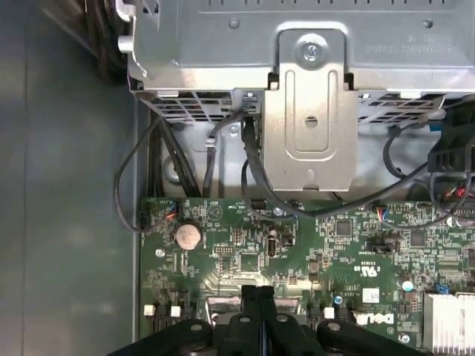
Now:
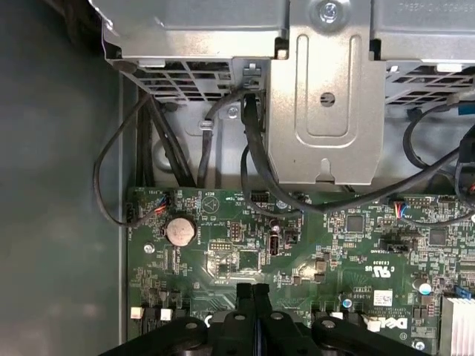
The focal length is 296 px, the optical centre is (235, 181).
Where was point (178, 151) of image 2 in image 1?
[185, 166]
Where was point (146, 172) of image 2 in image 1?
[157, 184]
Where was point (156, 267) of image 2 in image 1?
[166, 269]
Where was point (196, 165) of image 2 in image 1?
[201, 177]
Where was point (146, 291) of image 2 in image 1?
[157, 291]
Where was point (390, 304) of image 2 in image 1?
[377, 301]
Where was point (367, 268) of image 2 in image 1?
[355, 268]
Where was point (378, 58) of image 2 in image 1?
[352, 88]
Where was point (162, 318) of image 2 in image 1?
[172, 315]
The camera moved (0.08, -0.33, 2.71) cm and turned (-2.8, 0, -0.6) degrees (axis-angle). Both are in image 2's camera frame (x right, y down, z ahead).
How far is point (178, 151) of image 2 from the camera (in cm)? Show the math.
Same point in image 1: (185, 166)
Lens distortion: small
Without the rotation = (185, 166) rotated by (2.8, 0, 0.6) degrees = (185, 151)
Parallax in x = 185 − 178 = 7 px, too small to triangulate
Depth ≈ 21.7 cm
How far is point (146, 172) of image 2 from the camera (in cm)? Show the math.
Same point in image 1: (157, 184)
Lens distortion: small
Without the rotation = (157, 184) rotated by (2.8, 0, 0.6) degrees = (157, 169)
Parallax in x = 157 − 146 = 11 px
Pixels from centre = 157 − 235 = -78 px
Depth = (focal length × move right − pixels from centre × move ahead) / parallax = (296 × 0.08 − (-78) × 2.71) / 11 = (23.68 − (-211.38)) / 11 = 235.06 / 11 = 21.4 cm
